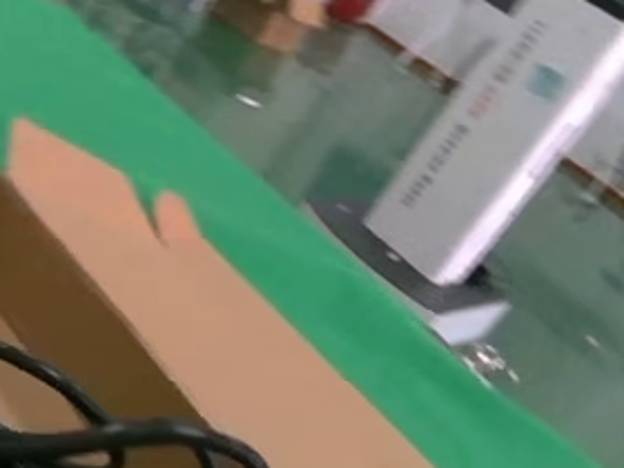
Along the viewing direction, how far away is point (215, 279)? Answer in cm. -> 58.6
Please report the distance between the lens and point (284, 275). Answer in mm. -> 661
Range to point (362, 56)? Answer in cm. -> 640.8
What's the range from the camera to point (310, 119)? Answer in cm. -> 454.4
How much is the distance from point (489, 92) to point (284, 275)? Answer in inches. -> 74.4
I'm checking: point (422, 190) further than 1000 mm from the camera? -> Yes
